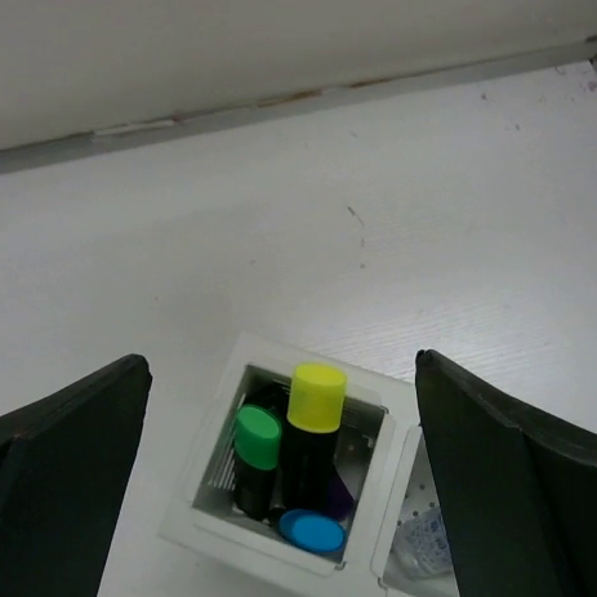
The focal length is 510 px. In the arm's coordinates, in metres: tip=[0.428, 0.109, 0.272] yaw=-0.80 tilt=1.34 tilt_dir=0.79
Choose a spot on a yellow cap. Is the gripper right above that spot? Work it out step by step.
Yellow cap: at (317, 395)
Going straight down, the gripper lands at: (311, 437)
Offset right in the image: about 0.005 m
Offset up in the image: about 0.015 m
Image right, in the arm's axes = (cos(yaw), sin(yaw)) = (cos(-0.80), sin(-0.80)) = (0.697, -0.717)
Image up, in the arm's axes = (-sin(yaw), cos(yaw)) = (0.717, 0.697)
Move = offset right * image right + offset up * image up = 0.005 * (0.697, -0.717) + 0.015 * (0.717, 0.697) = (0.014, 0.007) m
Target = tip + move = (0.428, 0.109) + (0.014, 0.007) = (0.442, 0.116) m
Distance to move = sqrt(0.014^2 + 0.007^2) = 0.016 m
Lined up (within 0.02 m)? 0.016 < 0.02, so yes
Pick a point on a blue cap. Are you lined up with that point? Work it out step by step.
Blue cap: at (311, 531)
Going straight down, the gripper lands at: (311, 437)
Offset right in the image: about -0.001 m
Offset up in the image: about -0.041 m
Image right, in the arm's axes = (cos(yaw), sin(yaw)) = (cos(-0.80), sin(-0.80)) = (0.697, -0.717)
Image up, in the arm's axes = (-sin(yaw), cos(yaw)) = (0.717, 0.697)
Move = offset right * image right + offset up * image up = -0.001 * (0.697, -0.717) + (-0.041) * (0.717, 0.697) = (-0.030, -0.028) m
Target = tip + move = (0.428, 0.109) + (-0.030, -0.028) = (0.398, 0.081) m
Distance to move = sqrt((-0.030)^2 + (-0.028)^2) = 0.041 m
Lined up (within 0.02 m)? 0.041 >= 0.02, so no
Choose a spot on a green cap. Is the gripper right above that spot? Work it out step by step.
Green cap: at (258, 439)
Going straight down, the gripper lands at: (311, 437)
Offset right in the image: about -0.026 m
Offset up in the image: about 0.000 m
Image right, in the arm's axes = (cos(yaw), sin(yaw)) = (cos(-0.80), sin(-0.80)) = (0.697, -0.717)
Image up, in the arm's axes = (-sin(yaw), cos(yaw)) = (0.717, 0.697)
Move = offset right * image right + offset up * image up = -0.026 * (0.697, -0.717) + 0.000 * (0.717, 0.697) = (-0.018, 0.019) m
Target = tip + move = (0.428, 0.109) + (-0.018, 0.019) = (0.410, 0.128) m
Distance to move = sqrt((-0.018)^2 + 0.019^2) = 0.026 m
Lined up (within 0.02 m)? 0.026 >= 0.02, so no
